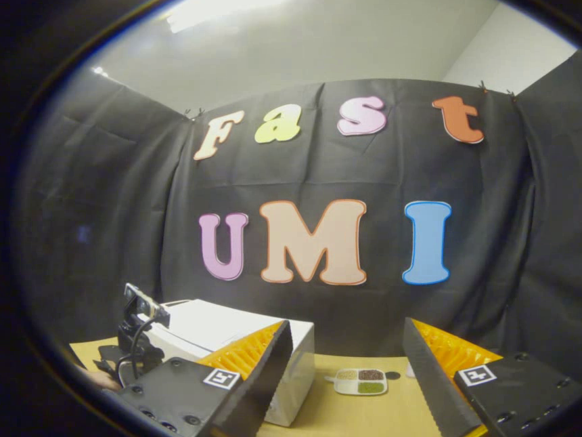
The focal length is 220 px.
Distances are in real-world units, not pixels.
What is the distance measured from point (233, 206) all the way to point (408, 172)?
2.228ft

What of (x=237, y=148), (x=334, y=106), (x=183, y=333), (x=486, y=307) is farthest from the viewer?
(x=237, y=148)

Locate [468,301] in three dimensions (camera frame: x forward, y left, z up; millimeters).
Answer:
(505, -589, -325)

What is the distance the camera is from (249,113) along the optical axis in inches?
36.58

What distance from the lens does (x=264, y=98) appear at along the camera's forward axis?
0.917 metres

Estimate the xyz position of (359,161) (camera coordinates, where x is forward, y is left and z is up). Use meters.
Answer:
(0.705, -0.229, 0.229)

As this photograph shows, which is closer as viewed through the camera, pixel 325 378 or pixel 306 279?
pixel 325 378

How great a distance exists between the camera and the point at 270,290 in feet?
2.529

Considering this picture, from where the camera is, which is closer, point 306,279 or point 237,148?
point 306,279

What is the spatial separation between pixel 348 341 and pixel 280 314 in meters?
0.277

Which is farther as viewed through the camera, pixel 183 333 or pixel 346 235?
pixel 346 235

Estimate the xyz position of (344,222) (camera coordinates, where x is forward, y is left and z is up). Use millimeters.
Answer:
(699, -174, -15)

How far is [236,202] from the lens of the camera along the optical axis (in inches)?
34.12

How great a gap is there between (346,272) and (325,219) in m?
0.213

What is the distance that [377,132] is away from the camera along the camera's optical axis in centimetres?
69.5

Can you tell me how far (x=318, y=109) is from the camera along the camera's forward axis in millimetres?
793

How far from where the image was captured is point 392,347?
0.583 m

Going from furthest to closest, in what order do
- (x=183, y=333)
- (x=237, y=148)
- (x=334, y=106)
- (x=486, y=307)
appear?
1. (x=237, y=148)
2. (x=334, y=106)
3. (x=486, y=307)
4. (x=183, y=333)

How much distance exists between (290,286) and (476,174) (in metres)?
0.819

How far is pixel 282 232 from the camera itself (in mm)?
775

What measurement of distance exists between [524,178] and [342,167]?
2.371ft

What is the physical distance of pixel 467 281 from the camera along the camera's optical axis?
0.514 m

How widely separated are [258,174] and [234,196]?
0.462 feet
